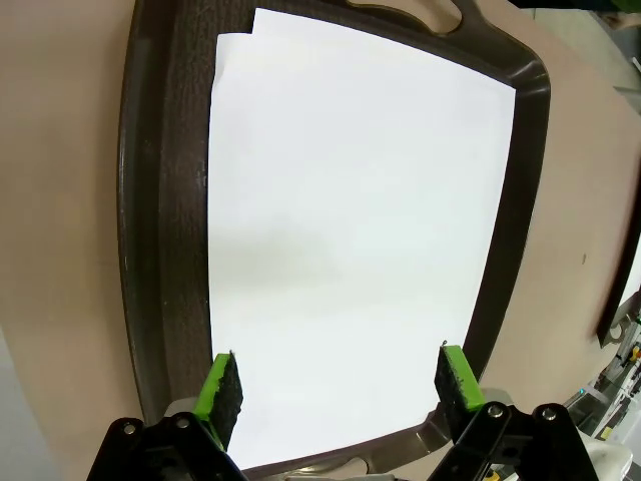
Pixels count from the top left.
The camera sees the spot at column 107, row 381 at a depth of 190 millimetres.
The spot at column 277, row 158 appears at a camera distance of 187 millimetres.
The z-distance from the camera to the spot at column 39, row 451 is 179 millimetres.
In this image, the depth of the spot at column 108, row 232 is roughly 168 millimetres.
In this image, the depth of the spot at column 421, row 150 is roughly 225 millimetres.
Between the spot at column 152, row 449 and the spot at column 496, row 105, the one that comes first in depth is the spot at column 152, row 449.
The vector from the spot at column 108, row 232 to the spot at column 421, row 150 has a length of 194 millimetres.
